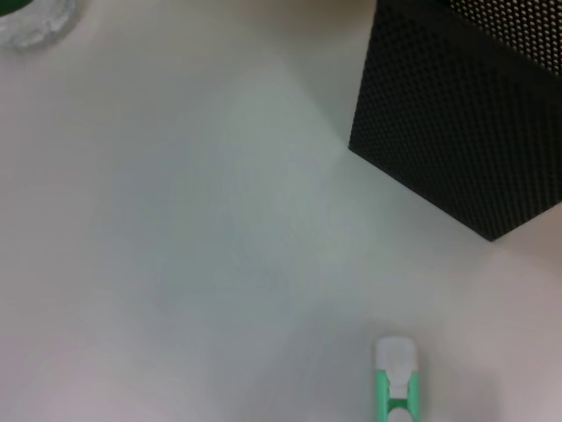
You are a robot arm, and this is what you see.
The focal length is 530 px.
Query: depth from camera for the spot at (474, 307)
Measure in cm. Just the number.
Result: 21.1
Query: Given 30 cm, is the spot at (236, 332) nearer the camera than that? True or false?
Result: true
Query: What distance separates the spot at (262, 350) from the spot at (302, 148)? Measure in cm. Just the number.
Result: 8.6
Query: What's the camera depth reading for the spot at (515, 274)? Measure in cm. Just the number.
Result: 21.3
